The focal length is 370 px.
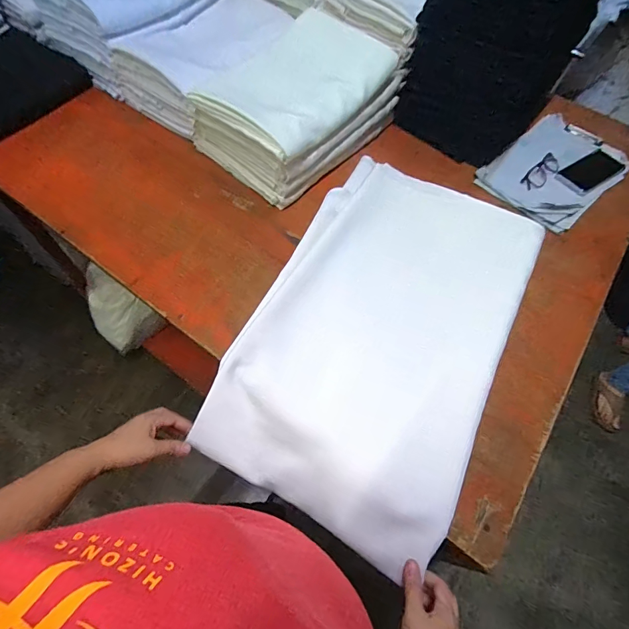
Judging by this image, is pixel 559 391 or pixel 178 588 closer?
pixel 178 588

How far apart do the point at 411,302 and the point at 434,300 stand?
4.2cm

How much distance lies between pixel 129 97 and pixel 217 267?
0.53 metres

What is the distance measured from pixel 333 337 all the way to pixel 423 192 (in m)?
0.38

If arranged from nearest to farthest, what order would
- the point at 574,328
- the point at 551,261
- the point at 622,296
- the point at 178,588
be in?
the point at 178,588
the point at 574,328
the point at 551,261
the point at 622,296

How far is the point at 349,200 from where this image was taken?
0.76 metres

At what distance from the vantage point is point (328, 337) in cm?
63.6

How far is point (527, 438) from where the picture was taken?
57.1cm

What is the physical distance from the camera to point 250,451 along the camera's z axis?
1.910 ft

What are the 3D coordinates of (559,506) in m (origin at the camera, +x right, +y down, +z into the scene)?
(0.860, 0.673, 1.313)

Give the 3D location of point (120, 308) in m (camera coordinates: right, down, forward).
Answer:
(-0.648, -0.019, 1.250)

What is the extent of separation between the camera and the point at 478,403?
56.2 cm

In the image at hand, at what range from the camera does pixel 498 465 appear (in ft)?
1.81

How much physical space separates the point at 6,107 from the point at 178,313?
3.650 ft

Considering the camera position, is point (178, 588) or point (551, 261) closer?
point (178, 588)

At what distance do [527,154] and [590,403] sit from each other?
1.16m

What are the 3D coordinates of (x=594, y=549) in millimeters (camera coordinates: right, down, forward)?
(946, 791, 1264)

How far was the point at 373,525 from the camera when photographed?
53.2 cm

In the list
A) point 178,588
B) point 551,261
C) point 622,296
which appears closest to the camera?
point 178,588

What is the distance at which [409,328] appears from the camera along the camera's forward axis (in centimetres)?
65.0

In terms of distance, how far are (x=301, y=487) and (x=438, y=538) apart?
202 mm

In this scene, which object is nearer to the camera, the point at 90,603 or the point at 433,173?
the point at 90,603

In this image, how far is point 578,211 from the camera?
0.80 m
